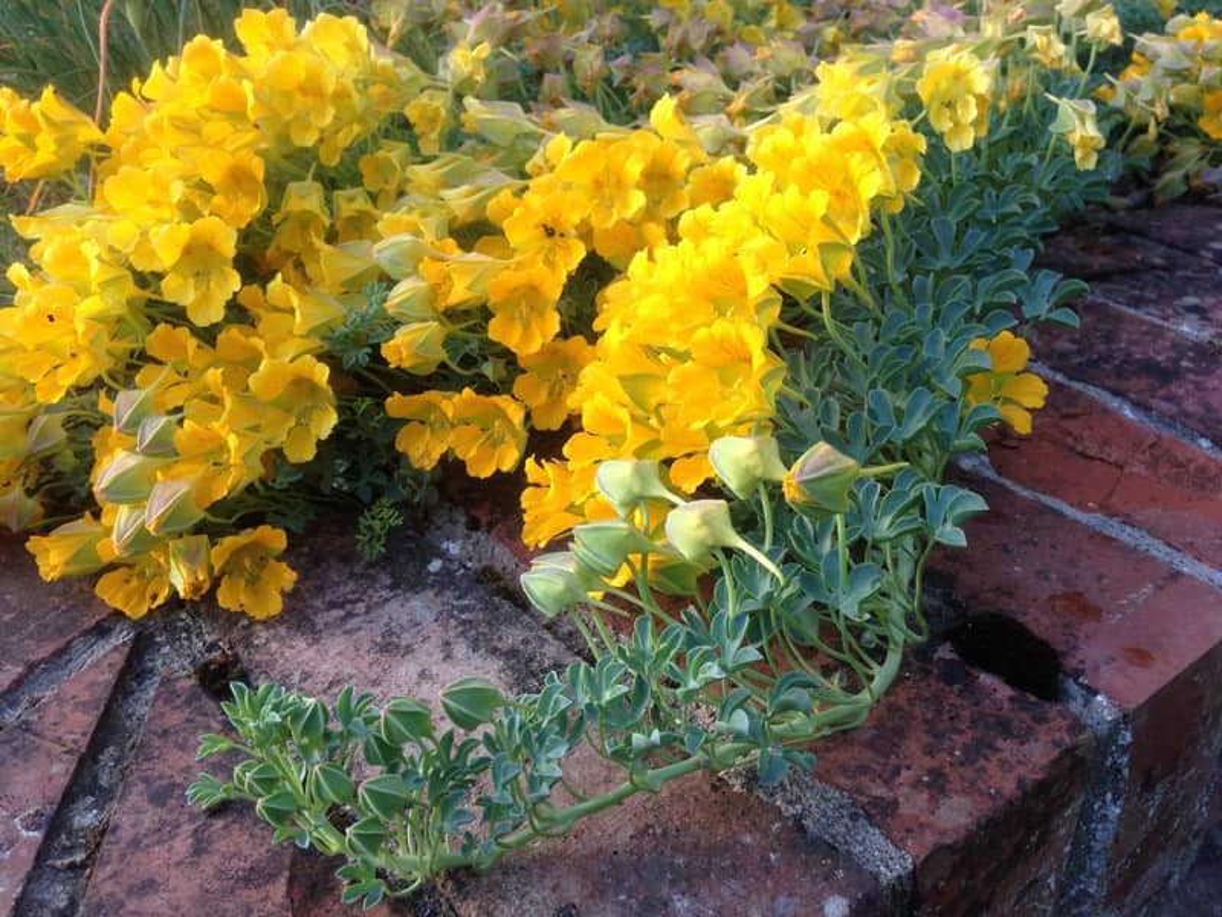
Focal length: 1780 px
- Which one is farther, camera-wise: the green flower bud at pixel [709, 532] or the sunlit flower at pixel [1007, 381]?
- The sunlit flower, I'd say.
- checking depth order, the yellow flower at pixel [199, 266] or the point at [682, 301] nearer the camera?
- Should be the point at [682, 301].
- How far is the red brick at pixel [393, 622] from me, looking through this camera?
- It's about 51.6cm away.
- depth of the point at [1143, 375] relative to the point at [1149, 581], how much more
- 9.4cm more distance.
- How much distance separates the camera from the point at [281, 123]?
- About 56.7cm from the camera.
